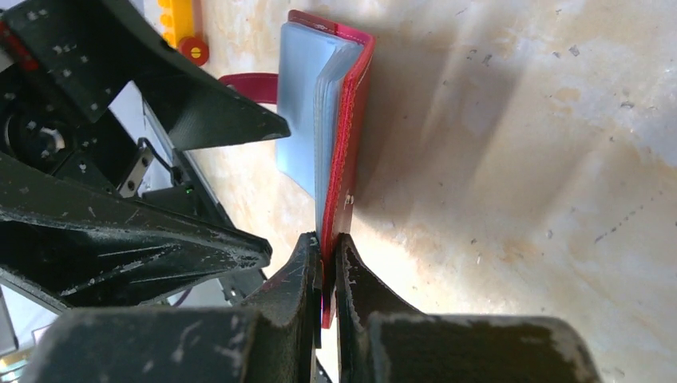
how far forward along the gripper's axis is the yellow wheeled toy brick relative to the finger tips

Around 9.8 in forward.

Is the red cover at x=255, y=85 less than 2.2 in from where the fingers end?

Nope.

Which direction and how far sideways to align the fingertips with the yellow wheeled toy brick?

I'd say 5.8 in to the left.

